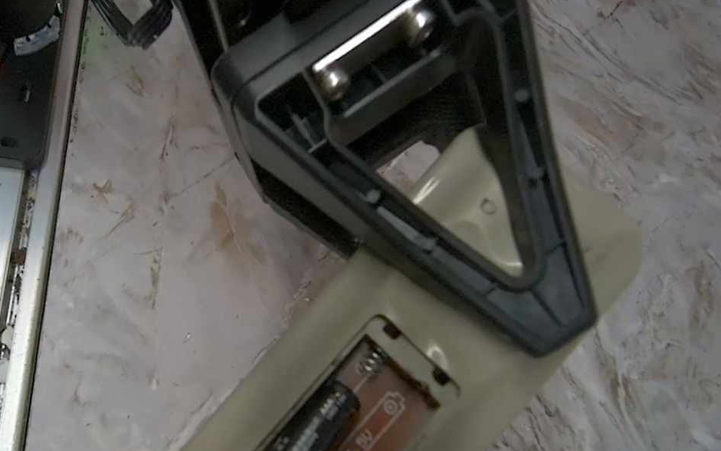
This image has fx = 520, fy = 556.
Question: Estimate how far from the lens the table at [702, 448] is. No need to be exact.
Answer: Looks like 44 cm.

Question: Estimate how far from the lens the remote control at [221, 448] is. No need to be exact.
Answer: Looks like 11 cm.

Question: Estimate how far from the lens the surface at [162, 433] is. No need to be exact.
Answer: Looks like 25 cm.

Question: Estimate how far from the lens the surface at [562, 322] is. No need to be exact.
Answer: Looks like 12 cm.

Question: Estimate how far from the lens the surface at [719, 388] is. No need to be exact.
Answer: Looks like 47 cm.

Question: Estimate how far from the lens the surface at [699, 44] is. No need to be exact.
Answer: Looks like 70 cm.

